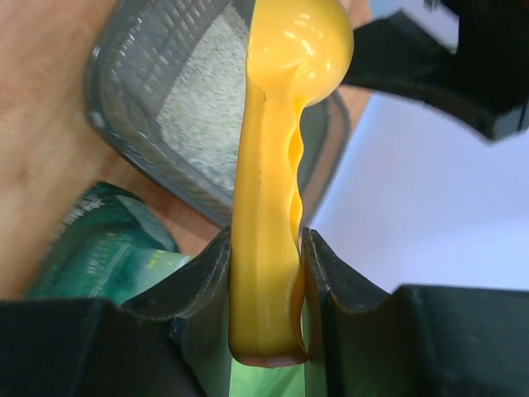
Left/right direction to push the litter box at (164,74) to the glossy yellow plastic scoop at (301,35): right.
depth from camera, the glossy yellow plastic scoop at (301,35) vs the litter box at (164,74): closer
